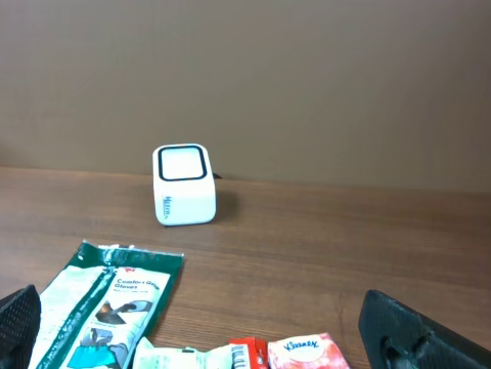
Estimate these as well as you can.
> Which is in closer range of the fingertips, the red tissue pack @ (306, 353) or the green glove packet @ (106, 306)?
red tissue pack
